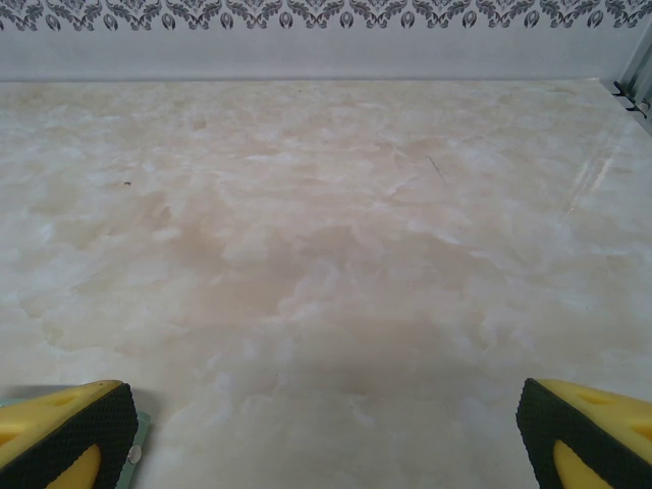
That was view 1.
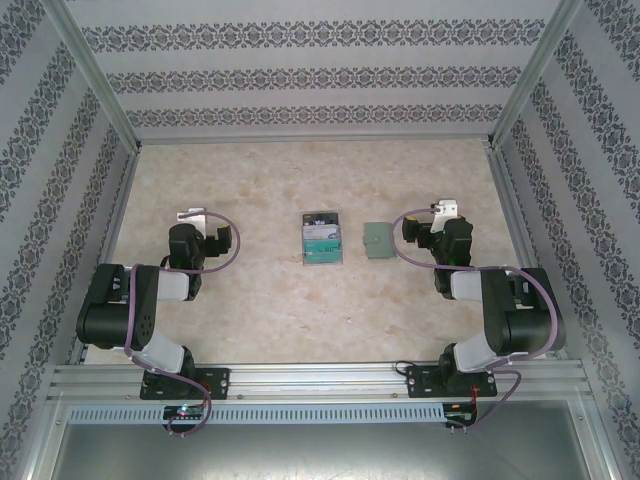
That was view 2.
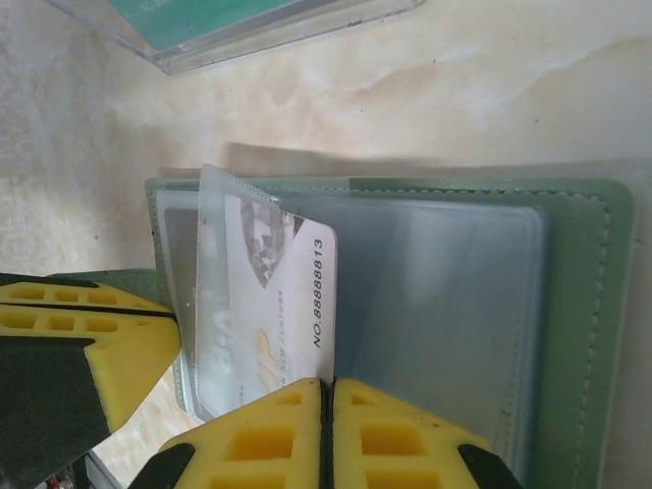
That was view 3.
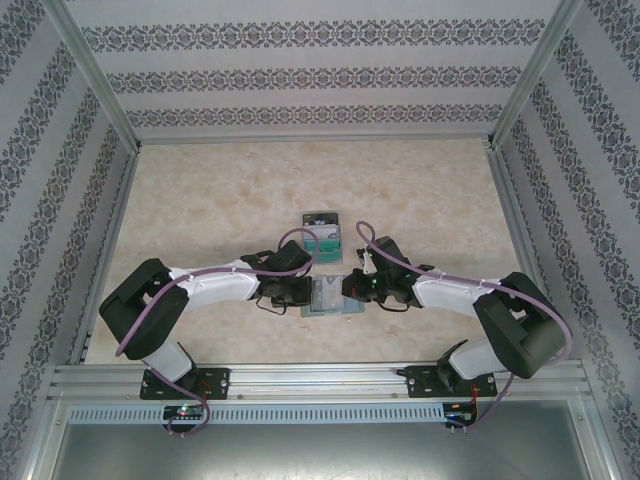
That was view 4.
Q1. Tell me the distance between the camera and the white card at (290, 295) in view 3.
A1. That's 3.9 inches.

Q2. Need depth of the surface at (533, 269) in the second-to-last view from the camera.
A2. That's 3.0 inches.

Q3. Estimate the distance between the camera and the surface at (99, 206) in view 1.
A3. 10.7 inches or so.

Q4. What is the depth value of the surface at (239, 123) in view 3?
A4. Its depth is about 5.0 inches.

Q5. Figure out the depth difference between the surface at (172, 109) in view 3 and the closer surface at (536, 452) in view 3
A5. It's 2.7 inches deeper.

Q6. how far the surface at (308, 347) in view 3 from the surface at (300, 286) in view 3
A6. My estimate is 0.6 inches.

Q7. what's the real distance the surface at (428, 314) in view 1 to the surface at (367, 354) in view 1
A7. roughly 1.6 inches

